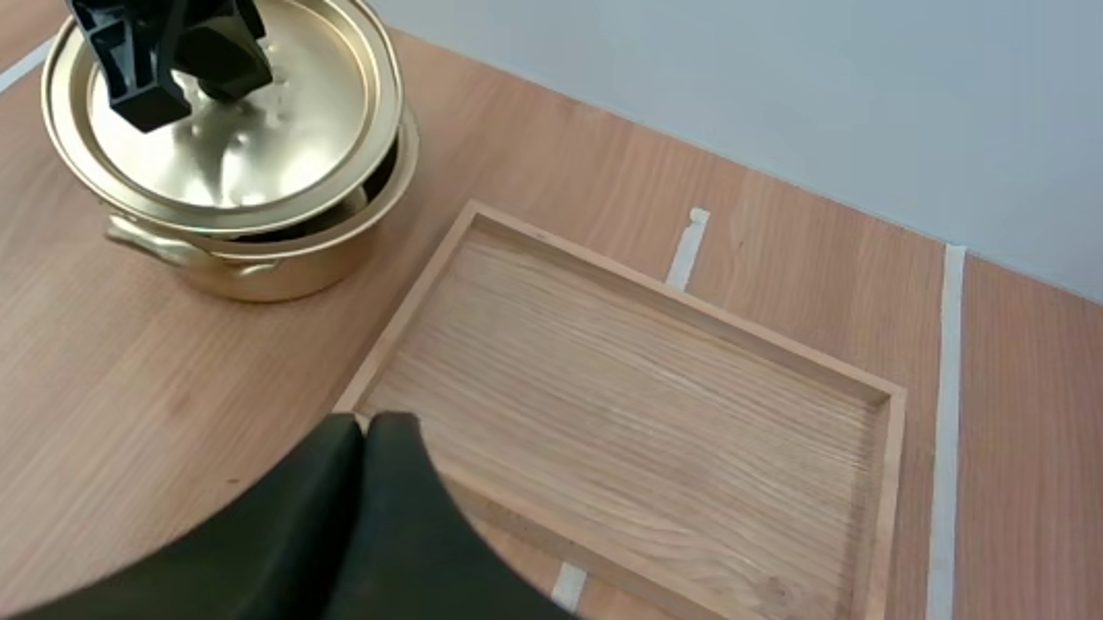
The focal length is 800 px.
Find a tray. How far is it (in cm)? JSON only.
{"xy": [639, 387], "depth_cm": 42.0}
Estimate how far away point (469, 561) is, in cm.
7.3
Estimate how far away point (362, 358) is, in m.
0.42
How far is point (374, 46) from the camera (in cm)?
41.9
